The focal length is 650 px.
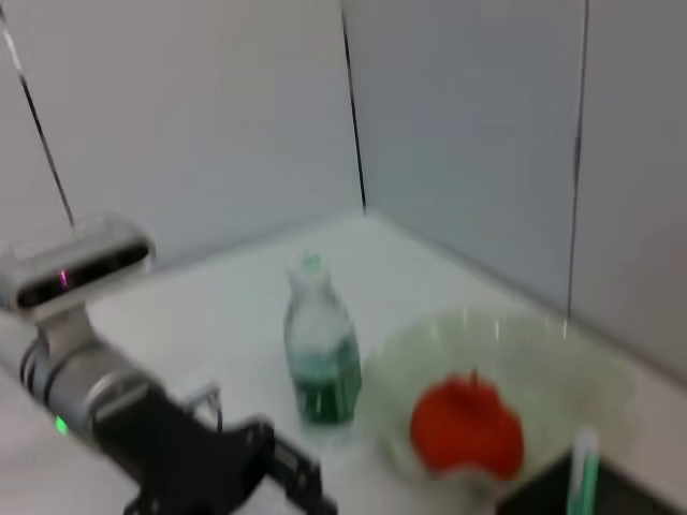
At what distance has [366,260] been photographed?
0.858 metres

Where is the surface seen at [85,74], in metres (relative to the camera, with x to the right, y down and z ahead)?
(-0.312, -0.217, 0.770)

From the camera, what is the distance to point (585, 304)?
2.168ft

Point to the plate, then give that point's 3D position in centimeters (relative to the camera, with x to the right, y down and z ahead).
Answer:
[557,365], at (18.3, 9.4, 57.8)

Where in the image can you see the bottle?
(319,353)

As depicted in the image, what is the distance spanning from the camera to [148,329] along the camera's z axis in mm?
767

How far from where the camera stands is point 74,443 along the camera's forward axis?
0.607 metres

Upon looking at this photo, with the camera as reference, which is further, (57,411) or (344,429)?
(344,429)

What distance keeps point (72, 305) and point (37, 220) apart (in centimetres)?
49.5

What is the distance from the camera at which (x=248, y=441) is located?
0.349 m

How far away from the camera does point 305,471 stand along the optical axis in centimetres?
34.3

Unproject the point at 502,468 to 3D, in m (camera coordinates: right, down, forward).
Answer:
(0.112, 0.154, 0.481)

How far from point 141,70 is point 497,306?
508 mm

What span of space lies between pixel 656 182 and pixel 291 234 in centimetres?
53.8

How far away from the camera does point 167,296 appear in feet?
2.725

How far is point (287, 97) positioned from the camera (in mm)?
883

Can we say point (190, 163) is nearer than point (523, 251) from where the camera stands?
No

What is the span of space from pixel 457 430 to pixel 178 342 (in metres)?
0.367

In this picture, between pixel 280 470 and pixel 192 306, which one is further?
pixel 192 306

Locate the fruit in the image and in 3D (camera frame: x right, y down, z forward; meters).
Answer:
(468,426), at (0.089, 0.127, 0.495)
